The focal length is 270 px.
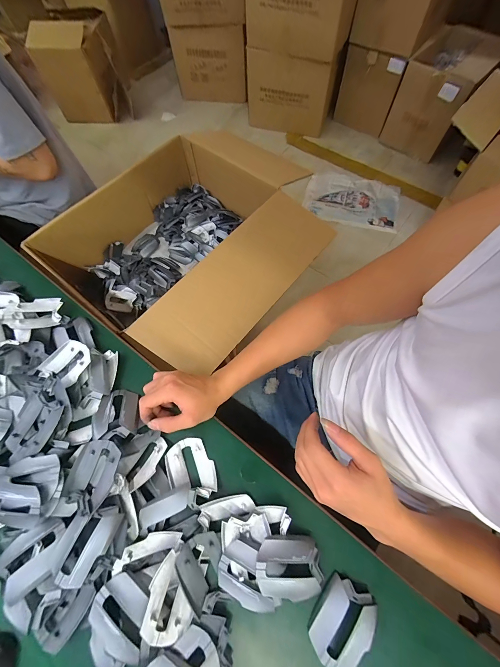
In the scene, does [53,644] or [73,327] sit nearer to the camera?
[53,644]

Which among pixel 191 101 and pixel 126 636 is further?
pixel 191 101

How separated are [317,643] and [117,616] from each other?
222 millimetres

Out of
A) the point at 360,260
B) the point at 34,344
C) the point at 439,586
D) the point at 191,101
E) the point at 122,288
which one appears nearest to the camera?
the point at 439,586

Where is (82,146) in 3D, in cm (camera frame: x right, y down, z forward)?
(-108.8, -121.7, 175.3)

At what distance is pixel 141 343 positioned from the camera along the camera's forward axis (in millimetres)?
511

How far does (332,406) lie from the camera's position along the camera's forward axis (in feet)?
1.446

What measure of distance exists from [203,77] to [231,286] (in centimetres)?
208.2

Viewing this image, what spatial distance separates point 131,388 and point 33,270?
32.9cm

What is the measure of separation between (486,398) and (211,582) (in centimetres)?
35.9

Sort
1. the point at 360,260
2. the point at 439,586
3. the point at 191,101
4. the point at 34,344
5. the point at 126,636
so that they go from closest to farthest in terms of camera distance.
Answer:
the point at 126,636, the point at 439,586, the point at 34,344, the point at 360,260, the point at 191,101

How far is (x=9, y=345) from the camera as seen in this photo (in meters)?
0.424

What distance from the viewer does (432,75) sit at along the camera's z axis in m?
1.233

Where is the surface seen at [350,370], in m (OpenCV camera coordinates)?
(0.164, 0.060, 0.441)

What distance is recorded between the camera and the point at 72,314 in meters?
0.481

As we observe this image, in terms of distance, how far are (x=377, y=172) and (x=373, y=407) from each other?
5.550 feet

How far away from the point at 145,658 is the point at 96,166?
226.9cm

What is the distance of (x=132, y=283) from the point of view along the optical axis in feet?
2.389

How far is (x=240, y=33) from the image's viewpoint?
1586 millimetres

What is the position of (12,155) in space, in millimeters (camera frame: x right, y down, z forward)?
(-479, -357, 543)

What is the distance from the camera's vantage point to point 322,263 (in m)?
1.445

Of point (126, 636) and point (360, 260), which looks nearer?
point (126, 636)

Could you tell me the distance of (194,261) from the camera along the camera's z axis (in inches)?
31.73
